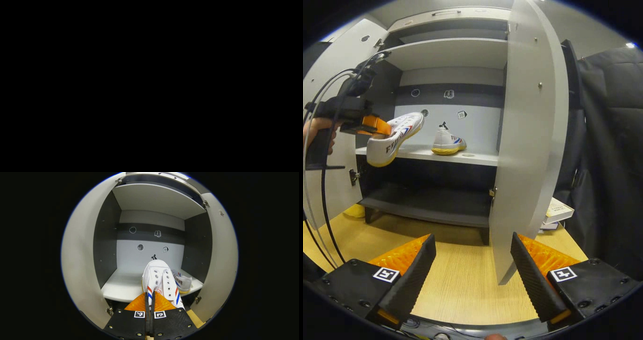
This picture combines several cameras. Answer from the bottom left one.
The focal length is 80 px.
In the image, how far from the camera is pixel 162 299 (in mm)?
99

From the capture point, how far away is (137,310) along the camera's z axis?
7.2 centimetres

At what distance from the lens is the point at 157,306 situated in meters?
0.082

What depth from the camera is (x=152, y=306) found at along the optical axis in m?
0.079

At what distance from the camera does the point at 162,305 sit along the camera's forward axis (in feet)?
0.277

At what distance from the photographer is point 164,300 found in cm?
9.7

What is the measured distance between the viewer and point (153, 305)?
0.270 feet

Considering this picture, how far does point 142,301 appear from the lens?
9.6 cm
